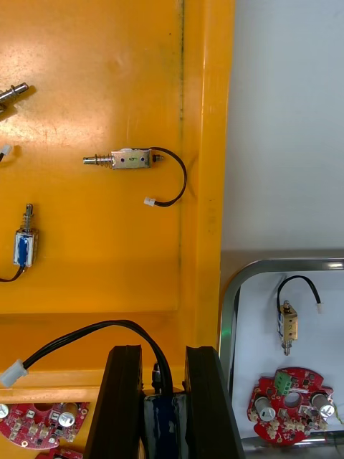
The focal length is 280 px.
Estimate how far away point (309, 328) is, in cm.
28.0
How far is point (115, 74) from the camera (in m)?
0.211
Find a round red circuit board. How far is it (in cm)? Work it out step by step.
Location: (288, 424)
Edges: (251, 398), (318, 411)
Apparent span = sqrt((318 - 251)^2 + (411 - 398)^2) = 68 px
Actual span ≈ 7.5 cm
Distance from the camera = focal length * actual span / apparent span = 280 * 7.5 / 68 = 30.9 cm
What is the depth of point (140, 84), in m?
0.214
